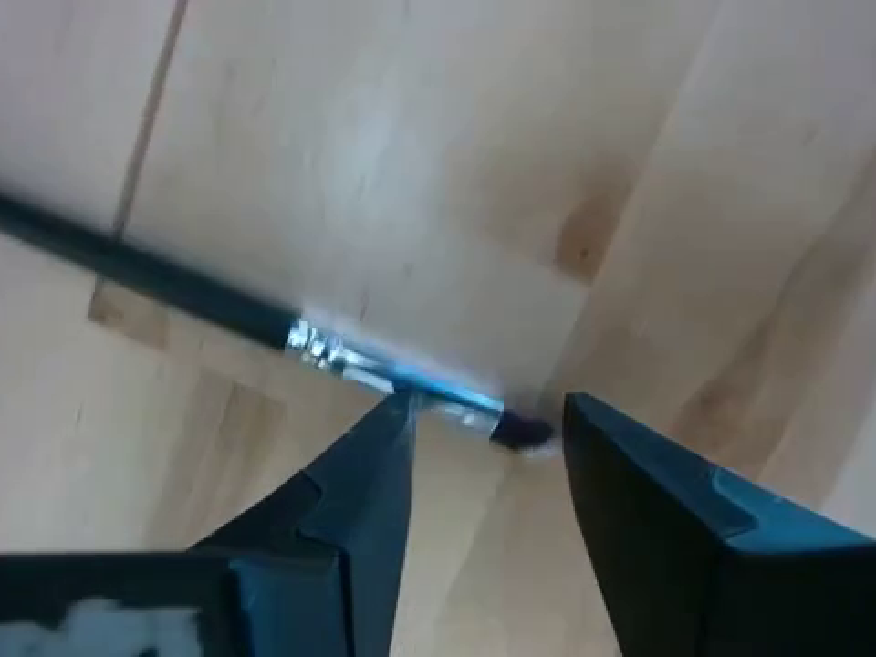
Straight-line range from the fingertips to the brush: 4.9 centimetres.
